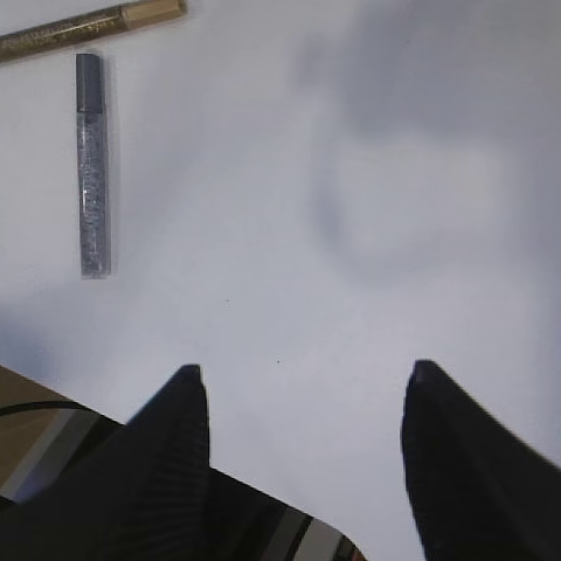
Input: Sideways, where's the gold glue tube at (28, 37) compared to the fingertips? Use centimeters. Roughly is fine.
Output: 15 centimeters to the left
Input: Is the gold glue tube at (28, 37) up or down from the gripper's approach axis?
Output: up
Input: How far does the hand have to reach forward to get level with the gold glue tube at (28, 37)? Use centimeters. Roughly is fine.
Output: 26 centimeters
